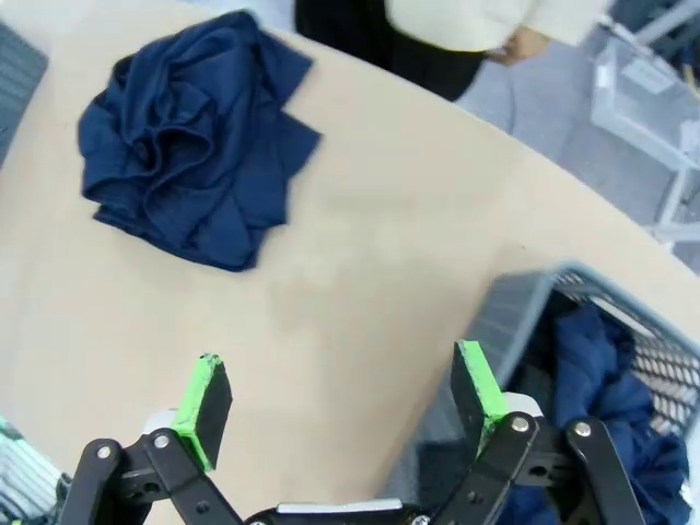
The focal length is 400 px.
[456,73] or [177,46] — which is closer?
[177,46]

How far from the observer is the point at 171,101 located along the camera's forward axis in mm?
316

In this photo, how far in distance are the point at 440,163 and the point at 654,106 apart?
1583 mm

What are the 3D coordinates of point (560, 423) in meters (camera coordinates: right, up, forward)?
(0.144, -0.102, 0.233)

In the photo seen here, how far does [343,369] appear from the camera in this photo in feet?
1.222

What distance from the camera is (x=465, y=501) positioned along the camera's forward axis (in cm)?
7.3

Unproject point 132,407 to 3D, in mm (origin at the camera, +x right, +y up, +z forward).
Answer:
(-236, -145, 376)

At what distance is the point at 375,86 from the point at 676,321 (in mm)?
447

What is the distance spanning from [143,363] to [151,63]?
0.304 meters

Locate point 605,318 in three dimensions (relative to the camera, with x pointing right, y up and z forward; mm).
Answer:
(226, -39, 300)

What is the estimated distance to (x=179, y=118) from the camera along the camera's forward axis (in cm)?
31.6

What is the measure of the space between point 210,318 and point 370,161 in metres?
0.216

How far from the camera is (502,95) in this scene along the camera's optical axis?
1.250 m

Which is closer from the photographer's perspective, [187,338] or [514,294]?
[514,294]

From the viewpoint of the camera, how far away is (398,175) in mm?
367

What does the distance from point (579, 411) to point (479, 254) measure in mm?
181

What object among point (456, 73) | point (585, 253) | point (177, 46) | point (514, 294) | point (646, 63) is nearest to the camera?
point (514, 294)

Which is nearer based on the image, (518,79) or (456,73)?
(456,73)

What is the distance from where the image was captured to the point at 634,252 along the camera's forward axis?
1.205ft

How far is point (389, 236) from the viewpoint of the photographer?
369 millimetres

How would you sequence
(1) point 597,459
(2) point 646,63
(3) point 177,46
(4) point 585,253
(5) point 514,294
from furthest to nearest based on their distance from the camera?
(2) point 646,63 > (4) point 585,253 > (3) point 177,46 > (5) point 514,294 > (1) point 597,459

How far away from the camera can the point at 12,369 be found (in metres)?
0.377

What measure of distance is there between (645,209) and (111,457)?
1742mm
